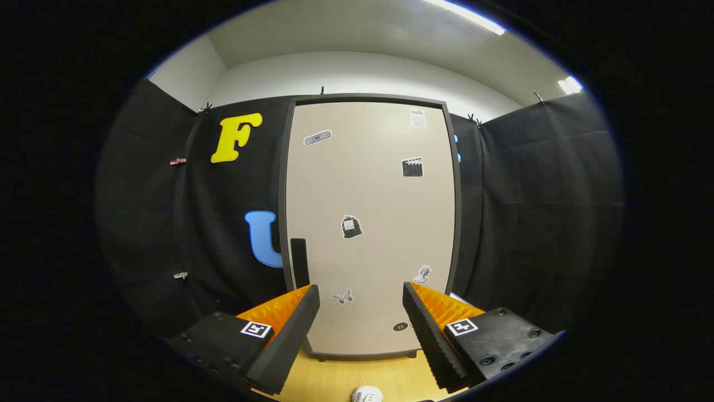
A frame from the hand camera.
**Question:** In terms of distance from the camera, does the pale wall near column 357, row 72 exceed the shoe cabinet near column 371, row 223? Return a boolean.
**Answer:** True

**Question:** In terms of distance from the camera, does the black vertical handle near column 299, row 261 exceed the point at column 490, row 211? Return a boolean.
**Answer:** False

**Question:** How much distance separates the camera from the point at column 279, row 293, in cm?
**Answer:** 73.0

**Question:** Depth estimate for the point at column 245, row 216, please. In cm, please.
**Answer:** 71.2

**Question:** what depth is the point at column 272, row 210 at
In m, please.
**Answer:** 0.738

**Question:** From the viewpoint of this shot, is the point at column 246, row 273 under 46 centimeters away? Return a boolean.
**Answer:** False

